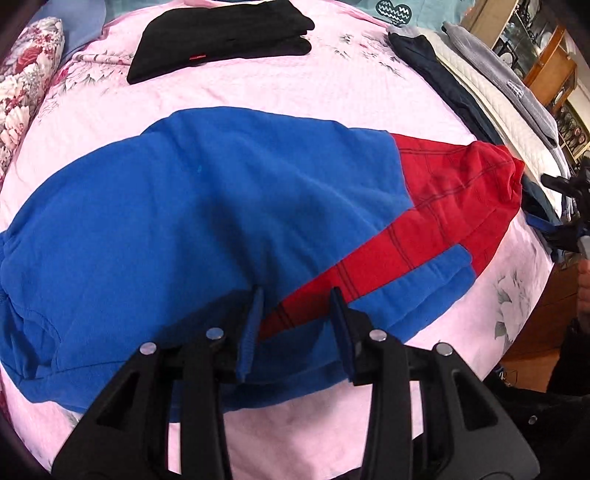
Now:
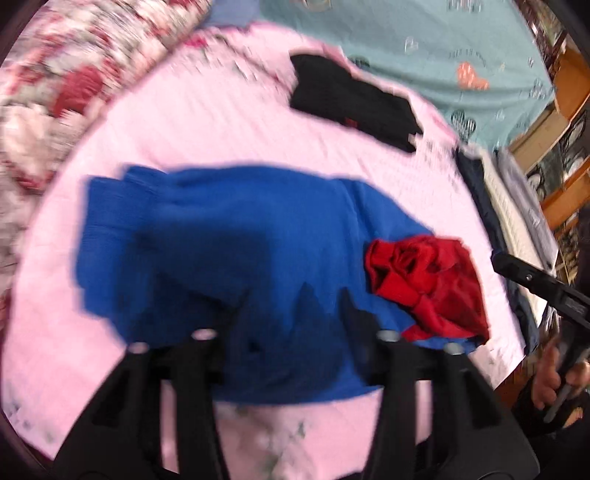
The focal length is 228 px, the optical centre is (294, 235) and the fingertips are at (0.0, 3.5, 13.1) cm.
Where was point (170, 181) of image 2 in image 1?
[7, 236]
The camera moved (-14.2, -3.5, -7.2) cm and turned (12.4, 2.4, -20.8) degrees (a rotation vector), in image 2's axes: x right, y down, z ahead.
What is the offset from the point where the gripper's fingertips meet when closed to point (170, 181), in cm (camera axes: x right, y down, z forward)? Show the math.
Match in image 1: (7, 236)
Lens distortion: too large to triangulate
Depth by eye ≈ 14.1 cm
Right of the camera ≈ -8.8 cm
Down from the camera ≈ -3.9 cm
Offset = (right, down, depth) - fingertips = (-8.8, -3.9, 14.1) - (0.0, 3.5, 13.1) = (-8.8, -7.4, 1.0) cm
Between the fingers? no
